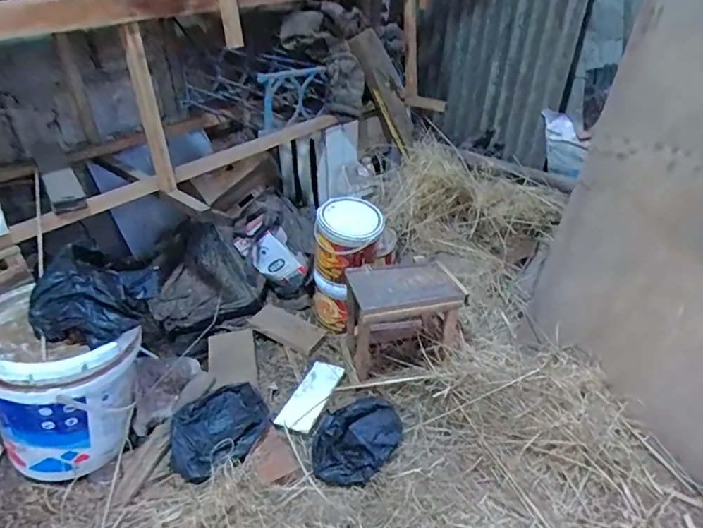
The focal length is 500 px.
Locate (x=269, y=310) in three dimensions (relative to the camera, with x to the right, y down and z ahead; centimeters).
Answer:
(-25.6, 14.5, 156.0)

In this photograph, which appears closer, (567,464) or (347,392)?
(567,464)

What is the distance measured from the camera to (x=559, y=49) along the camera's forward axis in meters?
2.037

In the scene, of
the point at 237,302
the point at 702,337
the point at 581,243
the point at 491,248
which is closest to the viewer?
the point at 702,337

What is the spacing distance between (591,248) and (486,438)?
1.727 ft

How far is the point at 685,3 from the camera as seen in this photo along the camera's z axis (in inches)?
43.28

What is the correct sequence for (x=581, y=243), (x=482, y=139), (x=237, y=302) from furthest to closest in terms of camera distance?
(x=482, y=139) > (x=237, y=302) > (x=581, y=243)

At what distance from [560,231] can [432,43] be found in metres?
1.695

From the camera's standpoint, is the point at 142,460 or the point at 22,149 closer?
the point at 142,460

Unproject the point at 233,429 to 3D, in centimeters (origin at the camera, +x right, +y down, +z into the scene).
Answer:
(-26.8, 37.5, 113.0)

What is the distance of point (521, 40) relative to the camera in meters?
2.134

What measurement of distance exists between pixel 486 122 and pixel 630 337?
1504 mm

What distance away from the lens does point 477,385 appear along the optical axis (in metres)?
1.205

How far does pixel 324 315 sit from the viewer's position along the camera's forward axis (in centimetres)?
148.6

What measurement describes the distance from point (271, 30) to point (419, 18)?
1.035 meters

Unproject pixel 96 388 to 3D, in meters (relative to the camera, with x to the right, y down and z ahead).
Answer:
(-0.480, 0.234, 0.936)

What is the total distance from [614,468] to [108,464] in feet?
3.630

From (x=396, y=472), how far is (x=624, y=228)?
0.779 metres

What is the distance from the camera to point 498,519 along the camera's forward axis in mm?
1010

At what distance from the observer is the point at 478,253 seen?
171.5 cm

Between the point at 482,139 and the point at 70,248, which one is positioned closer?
the point at 70,248

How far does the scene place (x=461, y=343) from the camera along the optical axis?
1.265m

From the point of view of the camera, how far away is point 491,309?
4.823 feet
